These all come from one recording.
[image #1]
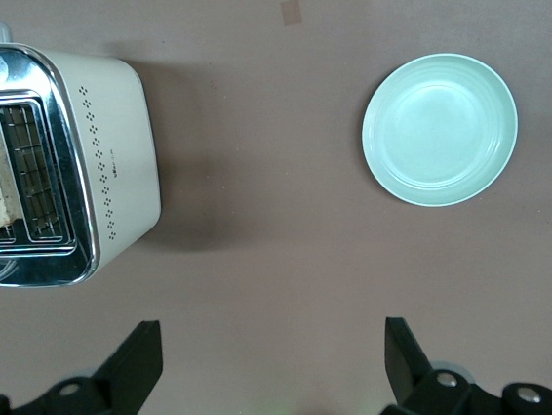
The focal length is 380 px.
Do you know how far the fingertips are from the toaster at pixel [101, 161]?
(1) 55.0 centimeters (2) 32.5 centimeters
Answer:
2
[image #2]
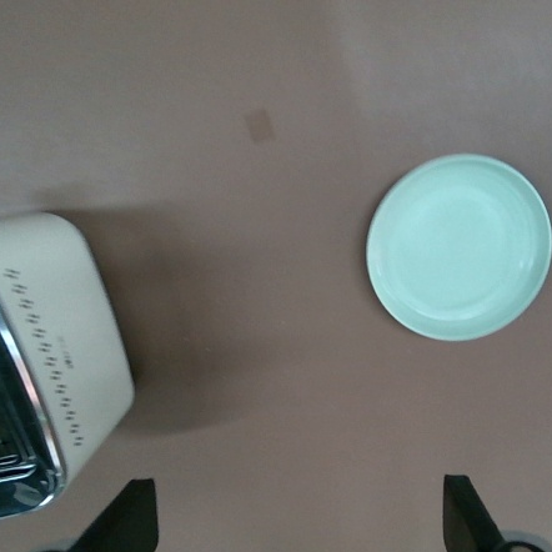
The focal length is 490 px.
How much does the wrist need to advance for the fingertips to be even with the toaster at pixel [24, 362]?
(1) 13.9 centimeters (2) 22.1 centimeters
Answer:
2
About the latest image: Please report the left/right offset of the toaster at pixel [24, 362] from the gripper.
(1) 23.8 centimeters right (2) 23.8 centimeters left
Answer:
2
